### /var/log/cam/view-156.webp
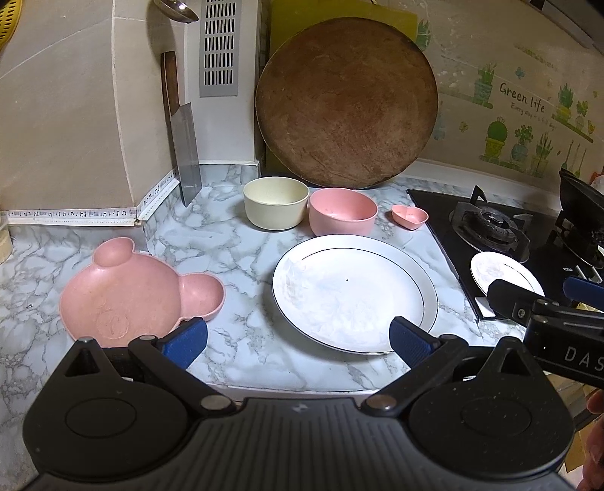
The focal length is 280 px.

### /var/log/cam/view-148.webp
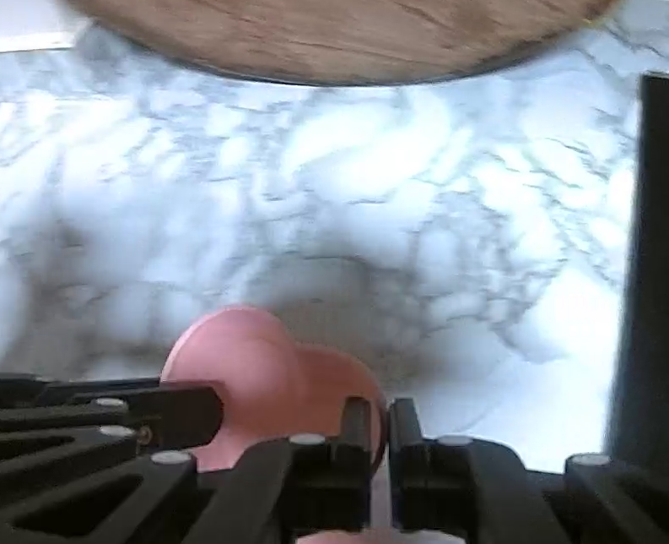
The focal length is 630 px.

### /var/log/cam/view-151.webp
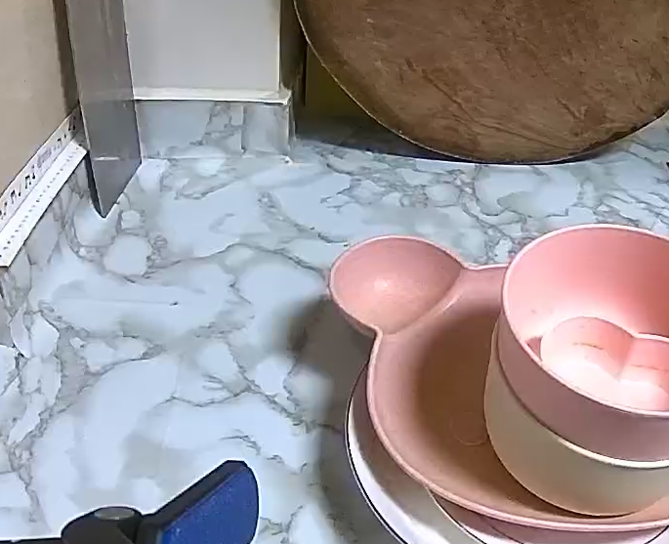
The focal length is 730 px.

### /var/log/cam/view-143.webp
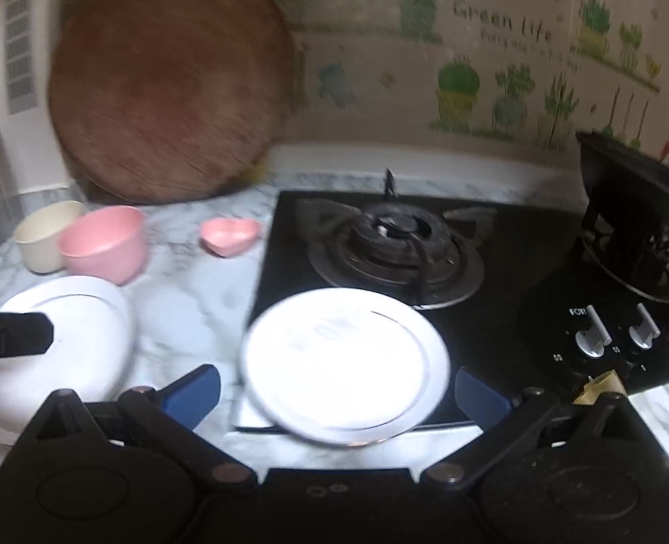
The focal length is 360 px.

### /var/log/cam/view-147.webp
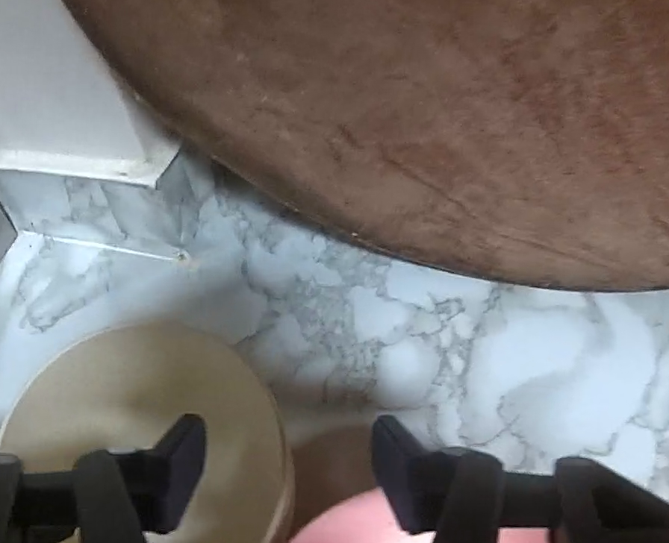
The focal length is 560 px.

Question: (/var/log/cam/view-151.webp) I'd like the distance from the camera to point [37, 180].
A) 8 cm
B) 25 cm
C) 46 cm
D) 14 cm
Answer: C) 46 cm

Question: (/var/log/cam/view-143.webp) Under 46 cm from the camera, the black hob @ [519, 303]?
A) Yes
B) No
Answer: A) Yes

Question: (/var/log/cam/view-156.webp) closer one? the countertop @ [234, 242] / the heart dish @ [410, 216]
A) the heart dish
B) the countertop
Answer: B) the countertop

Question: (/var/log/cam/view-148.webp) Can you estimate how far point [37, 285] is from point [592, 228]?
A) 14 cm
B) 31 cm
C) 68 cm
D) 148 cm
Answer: B) 31 cm

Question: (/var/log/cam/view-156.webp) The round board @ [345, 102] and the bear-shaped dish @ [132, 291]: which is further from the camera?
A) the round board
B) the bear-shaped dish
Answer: A) the round board

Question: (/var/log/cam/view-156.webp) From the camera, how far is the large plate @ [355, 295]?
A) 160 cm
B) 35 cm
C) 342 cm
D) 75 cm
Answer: B) 35 cm

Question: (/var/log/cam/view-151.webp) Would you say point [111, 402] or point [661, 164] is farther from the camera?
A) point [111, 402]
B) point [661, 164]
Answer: B) point [661, 164]

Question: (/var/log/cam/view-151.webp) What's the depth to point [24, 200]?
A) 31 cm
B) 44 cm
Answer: B) 44 cm

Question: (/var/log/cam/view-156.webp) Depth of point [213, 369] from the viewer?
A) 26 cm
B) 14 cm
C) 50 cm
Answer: A) 26 cm

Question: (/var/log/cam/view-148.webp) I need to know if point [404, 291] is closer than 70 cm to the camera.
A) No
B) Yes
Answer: B) Yes

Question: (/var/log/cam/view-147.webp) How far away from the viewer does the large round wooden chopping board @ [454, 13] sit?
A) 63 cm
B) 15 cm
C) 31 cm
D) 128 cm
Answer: B) 15 cm

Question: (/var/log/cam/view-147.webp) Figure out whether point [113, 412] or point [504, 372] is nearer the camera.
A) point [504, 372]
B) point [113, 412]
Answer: B) point [113, 412]

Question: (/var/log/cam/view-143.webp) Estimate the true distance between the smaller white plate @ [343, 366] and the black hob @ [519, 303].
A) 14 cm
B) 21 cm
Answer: B) 21 cm

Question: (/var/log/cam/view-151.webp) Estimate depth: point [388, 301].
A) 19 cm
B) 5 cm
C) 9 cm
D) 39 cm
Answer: D) 39 cm

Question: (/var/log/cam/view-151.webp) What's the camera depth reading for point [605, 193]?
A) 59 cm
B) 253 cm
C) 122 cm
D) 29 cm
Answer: A) 59 cm

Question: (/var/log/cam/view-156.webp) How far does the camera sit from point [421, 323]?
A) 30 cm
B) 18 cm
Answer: A) 30 cm

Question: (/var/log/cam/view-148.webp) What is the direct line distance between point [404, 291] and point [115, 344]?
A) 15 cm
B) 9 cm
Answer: A) 15 cm

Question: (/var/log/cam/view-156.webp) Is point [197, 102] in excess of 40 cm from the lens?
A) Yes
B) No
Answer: A) Yes

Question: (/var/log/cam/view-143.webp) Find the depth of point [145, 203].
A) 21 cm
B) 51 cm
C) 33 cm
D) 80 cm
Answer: B) 51 cm

